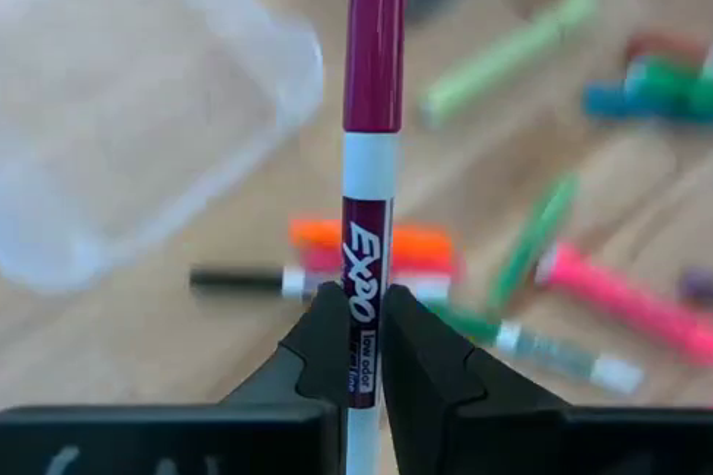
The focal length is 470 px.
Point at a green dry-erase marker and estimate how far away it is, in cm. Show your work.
Position in the image: (493, 66)
Opposite edges: (501, 40), (521, 69)
Size in pixels = √((521 - 501)² + (69 - 40)²) = 35 px
Actual size ≈ 2.1 cm
Depth = focal length × actual size / size in pixels = 470 × 2.1 / 35 = 28.2 cm
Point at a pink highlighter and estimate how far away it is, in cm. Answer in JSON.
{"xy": [697, 336], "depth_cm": 27.8}
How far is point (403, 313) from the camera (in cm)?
9.0
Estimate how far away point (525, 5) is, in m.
0.279
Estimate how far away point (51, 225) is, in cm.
23.8
